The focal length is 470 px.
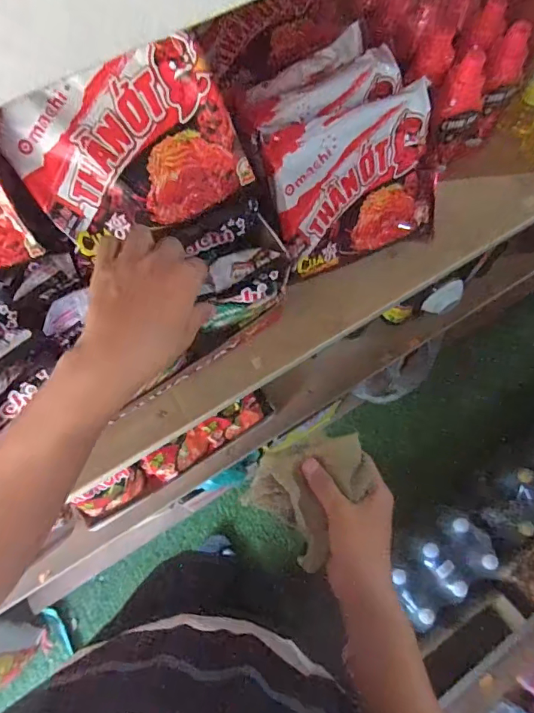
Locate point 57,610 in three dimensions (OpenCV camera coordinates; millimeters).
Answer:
(-538, 652, 1207)

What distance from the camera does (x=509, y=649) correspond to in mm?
794

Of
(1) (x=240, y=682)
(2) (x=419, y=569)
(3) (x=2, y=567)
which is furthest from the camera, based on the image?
(2) (x=419, y=569)

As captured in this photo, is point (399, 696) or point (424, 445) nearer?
point (399, 696)

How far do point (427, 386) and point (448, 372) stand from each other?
0.223 feet

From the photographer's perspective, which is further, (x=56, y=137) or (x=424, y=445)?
(x=424, y=445)

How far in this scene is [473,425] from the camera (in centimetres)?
123.7

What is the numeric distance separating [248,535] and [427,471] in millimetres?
521

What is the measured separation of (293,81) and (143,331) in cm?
32.3

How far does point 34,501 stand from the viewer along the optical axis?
1.038ft

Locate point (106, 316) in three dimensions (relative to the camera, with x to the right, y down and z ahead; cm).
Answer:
(-10.7, -2.7, 31.5)

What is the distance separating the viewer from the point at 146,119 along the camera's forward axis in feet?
1.285

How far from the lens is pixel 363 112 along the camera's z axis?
1.462 ft

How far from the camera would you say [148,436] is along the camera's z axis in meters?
0.492

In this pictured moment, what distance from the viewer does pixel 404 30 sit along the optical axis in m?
0.504

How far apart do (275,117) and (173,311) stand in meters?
0.238

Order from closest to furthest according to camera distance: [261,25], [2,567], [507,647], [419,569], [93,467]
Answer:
[2,567]
[93,467]
[261,25]
[507,647]
[419,569]

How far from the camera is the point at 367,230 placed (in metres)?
0.524

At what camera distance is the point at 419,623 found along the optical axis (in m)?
0.965

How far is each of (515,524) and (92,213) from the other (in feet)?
3.580

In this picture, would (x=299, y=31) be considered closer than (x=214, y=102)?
No

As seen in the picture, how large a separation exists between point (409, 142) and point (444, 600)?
0.892 meters

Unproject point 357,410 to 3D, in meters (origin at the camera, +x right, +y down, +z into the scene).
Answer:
(0.257, 0.155, 1.342)
